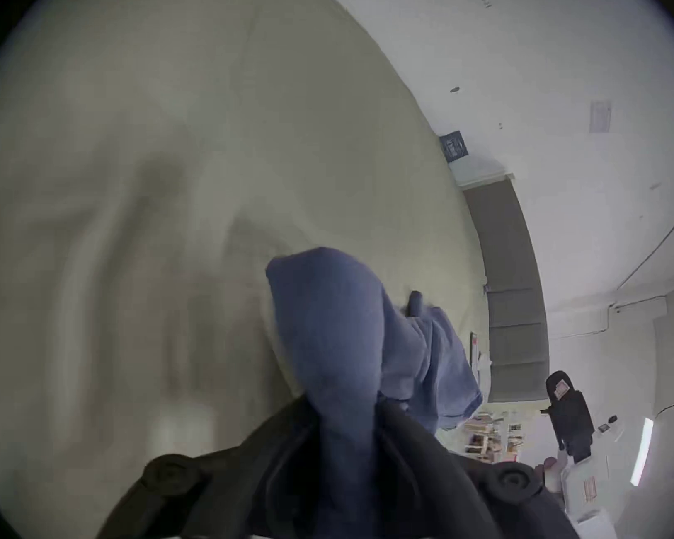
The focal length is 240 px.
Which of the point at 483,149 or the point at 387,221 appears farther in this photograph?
the point at 483,149

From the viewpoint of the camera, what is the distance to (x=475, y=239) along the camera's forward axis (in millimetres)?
943

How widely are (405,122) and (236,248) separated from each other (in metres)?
0.519

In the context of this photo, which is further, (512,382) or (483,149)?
(483,149)

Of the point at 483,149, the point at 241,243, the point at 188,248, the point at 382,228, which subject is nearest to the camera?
the point at 188,248

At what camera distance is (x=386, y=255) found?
0.250 meters

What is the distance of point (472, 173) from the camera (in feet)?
3.757

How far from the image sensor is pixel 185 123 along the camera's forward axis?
9.7cm

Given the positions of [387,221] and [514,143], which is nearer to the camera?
[387,221]

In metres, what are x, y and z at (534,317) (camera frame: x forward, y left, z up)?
(0.744, -0.834, -0.188)

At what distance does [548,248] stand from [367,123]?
6.434 feet

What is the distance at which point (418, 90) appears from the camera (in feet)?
2.529

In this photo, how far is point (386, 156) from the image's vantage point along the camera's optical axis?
30.8 cm

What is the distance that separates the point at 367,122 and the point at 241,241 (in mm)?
261

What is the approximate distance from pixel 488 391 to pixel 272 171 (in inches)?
41.62

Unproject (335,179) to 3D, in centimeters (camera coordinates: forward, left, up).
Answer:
(19.7, 0.2, 7.9)

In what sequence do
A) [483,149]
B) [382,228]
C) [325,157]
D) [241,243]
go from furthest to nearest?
[483,149] > [382,228] > [325,157] > [241,243]

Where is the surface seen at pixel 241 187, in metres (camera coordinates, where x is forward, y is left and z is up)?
(0.124, 0.055, 0.048)

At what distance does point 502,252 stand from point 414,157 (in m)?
0.799

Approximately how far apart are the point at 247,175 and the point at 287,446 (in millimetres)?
137

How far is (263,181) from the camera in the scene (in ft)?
0.450

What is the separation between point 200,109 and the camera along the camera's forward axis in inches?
4.05

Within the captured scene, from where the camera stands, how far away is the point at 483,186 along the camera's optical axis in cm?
110.2
